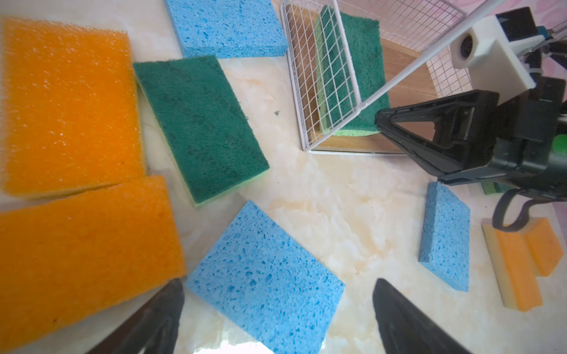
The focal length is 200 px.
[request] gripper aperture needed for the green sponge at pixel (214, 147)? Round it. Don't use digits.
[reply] seven centimetres
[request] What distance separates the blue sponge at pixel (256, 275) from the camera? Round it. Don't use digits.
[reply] sixteen centimetres
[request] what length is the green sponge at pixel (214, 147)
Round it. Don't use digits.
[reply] twelve centimetres
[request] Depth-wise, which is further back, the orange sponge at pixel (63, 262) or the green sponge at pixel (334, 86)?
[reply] the green sponge
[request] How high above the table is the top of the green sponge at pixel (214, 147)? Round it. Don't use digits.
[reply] two centimetres
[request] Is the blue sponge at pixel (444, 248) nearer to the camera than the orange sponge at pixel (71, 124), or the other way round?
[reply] the orange sponge
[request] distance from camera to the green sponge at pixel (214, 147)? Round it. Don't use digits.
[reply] seventeen centimetres
